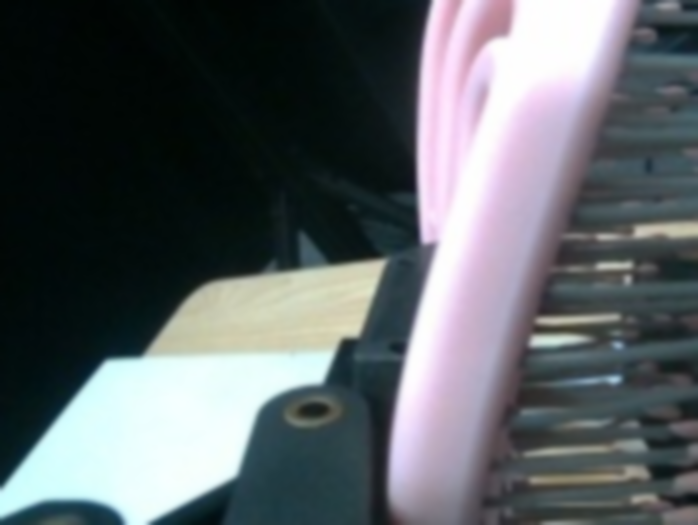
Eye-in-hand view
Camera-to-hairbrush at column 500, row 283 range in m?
0.05 m
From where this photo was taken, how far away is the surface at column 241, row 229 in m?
1.52 m
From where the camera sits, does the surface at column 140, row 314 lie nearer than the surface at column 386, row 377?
no
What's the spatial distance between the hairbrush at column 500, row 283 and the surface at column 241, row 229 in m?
1.48 m
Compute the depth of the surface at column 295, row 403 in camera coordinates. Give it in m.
0.08 m
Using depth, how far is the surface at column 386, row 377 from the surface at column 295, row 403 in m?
0.01 m
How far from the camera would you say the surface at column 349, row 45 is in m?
1.21 m
